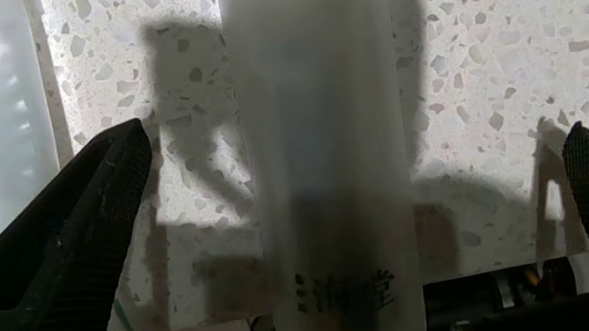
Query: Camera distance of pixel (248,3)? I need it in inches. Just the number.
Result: 5.0
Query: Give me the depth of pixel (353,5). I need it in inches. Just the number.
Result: 4.8
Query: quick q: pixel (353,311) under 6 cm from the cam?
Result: no
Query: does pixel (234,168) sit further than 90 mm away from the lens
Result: yes
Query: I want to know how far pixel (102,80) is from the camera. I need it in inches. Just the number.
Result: 5.3
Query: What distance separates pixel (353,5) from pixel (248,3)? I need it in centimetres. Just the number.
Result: 2.3
